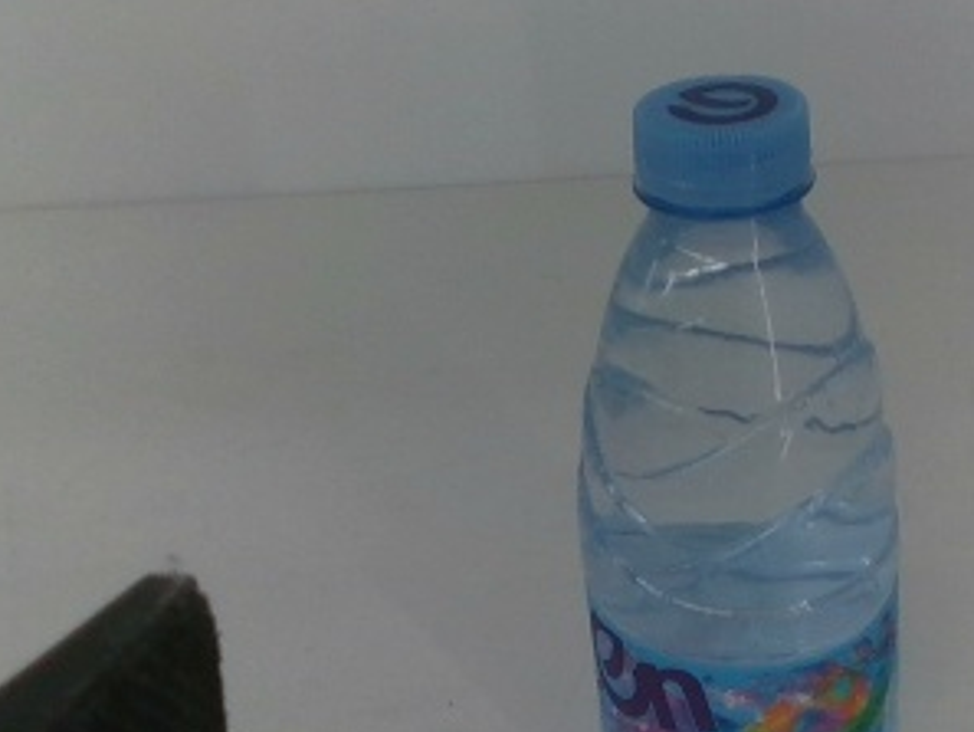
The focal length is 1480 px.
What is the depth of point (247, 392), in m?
0.50
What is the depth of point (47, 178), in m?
0.66
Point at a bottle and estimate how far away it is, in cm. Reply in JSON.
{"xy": [736, 454], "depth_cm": 26.7}
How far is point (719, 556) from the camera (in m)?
0.28
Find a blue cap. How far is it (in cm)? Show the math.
Pixel: (719, 126)
Edge pixels: (634, 146), (808, 146)
Apparent size = 808 - 634 = 174 px
True size ~ 2.9 cm
Depth = focal length * true size / apparent size = 1480 * 2.9 / 174 = 24.7 cm
